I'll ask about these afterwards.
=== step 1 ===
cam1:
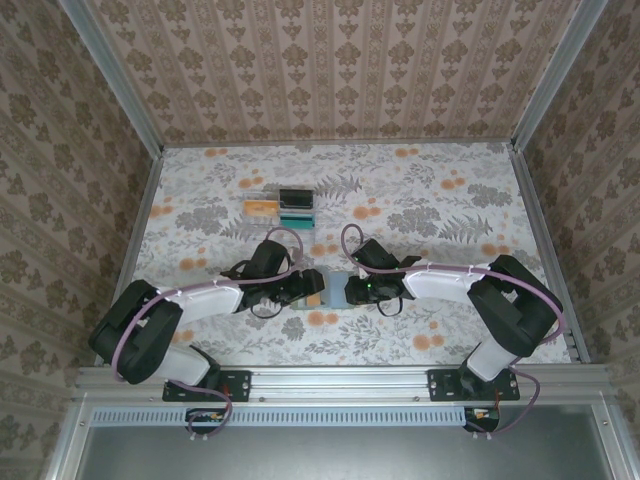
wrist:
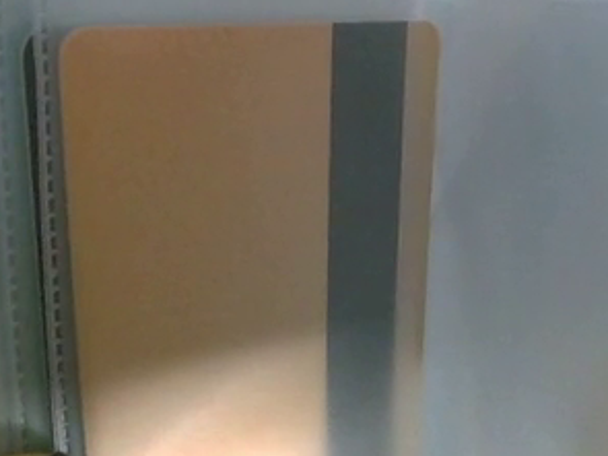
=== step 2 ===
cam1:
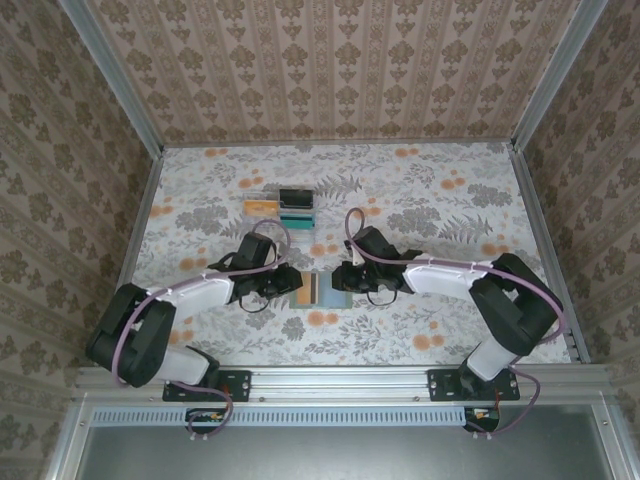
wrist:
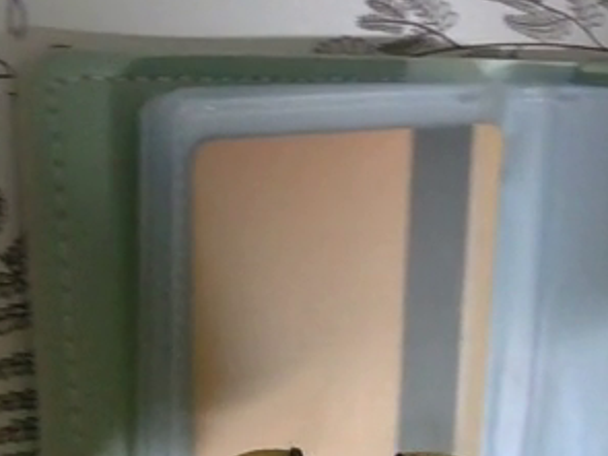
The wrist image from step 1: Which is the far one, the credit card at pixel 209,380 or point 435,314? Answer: It would be point 435,314.
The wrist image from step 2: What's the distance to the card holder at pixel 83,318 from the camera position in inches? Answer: Its depth is about 4.0 in.
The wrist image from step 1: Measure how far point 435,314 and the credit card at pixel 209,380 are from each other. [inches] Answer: Approximately 1.6 in.
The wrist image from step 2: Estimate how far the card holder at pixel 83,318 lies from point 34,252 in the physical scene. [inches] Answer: My estimate is 0.4 in.
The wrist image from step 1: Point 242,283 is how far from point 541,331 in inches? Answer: Just about 1.5 in.
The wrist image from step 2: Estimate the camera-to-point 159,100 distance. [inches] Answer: About 3.9 in.
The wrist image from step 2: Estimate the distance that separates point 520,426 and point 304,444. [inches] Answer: Around 2.1 in.
